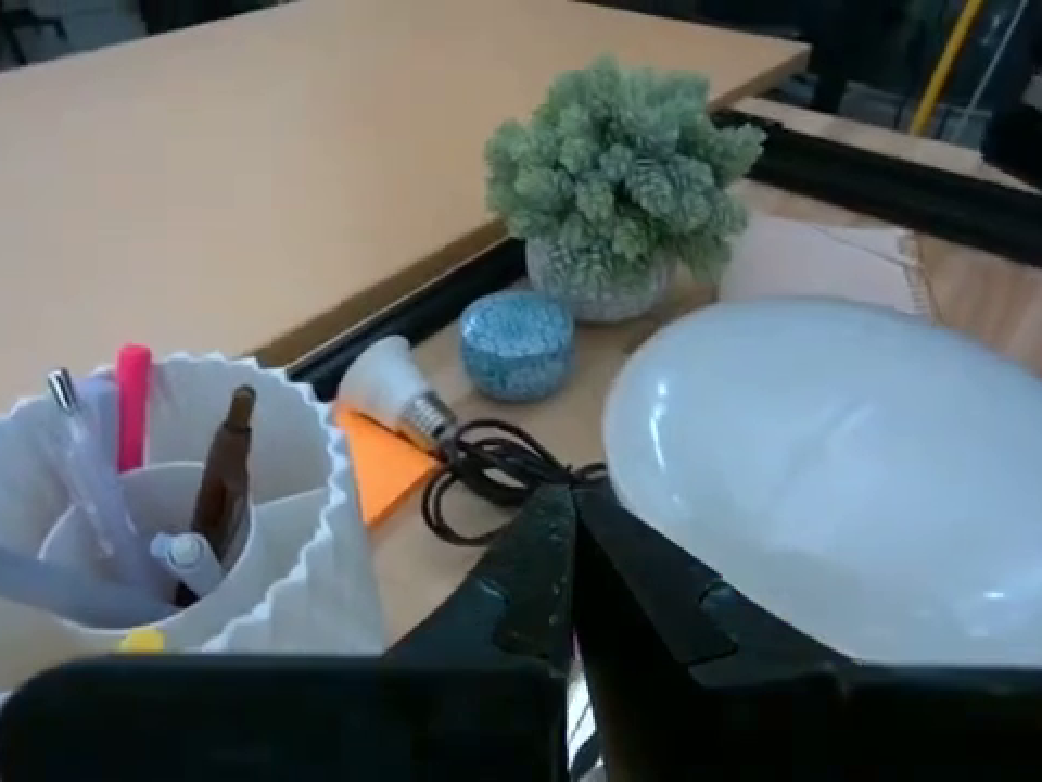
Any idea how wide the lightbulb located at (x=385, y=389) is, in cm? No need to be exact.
The breadth of the lightbulb located at (x=385, y=389) is about 3 cm.
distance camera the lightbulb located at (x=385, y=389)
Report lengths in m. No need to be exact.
Relative to the camera, the lightbulb located at (x=385, y=389) sits at a depth of 0.35 m.
